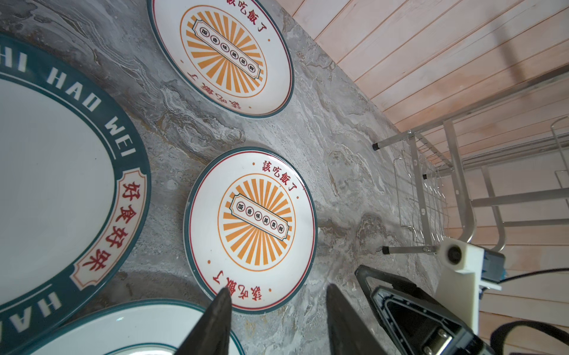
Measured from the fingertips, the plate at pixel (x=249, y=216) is 6.0 in away.
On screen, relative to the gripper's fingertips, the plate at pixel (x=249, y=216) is higher.
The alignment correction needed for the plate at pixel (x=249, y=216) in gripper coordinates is 1.3 in left and 2.1 in down.
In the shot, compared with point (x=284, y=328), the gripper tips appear higher.
